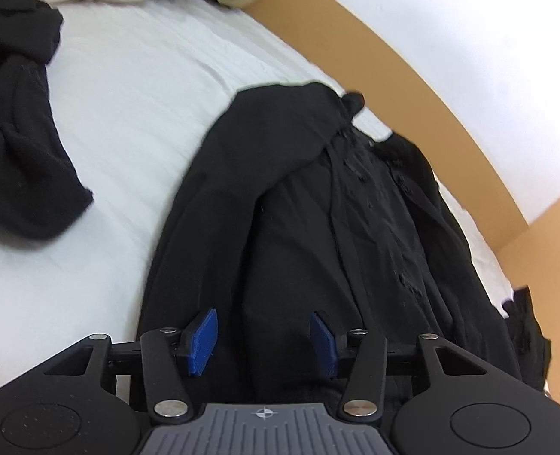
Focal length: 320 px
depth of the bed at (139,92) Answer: 27.1cm.
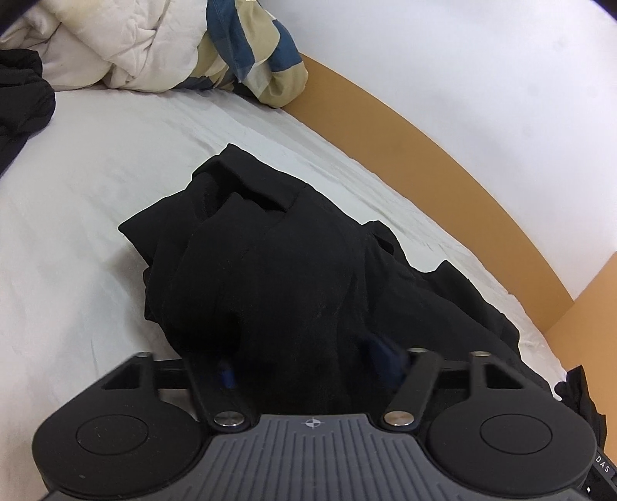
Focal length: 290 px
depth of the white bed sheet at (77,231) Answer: 14.1cm.
